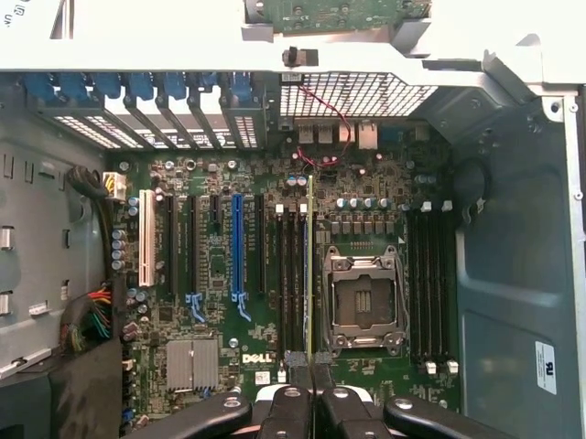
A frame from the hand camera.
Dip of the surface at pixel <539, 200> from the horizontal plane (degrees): 80 degrees
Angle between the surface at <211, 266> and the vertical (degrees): 85 degrees
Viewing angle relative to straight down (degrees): 9 degrees
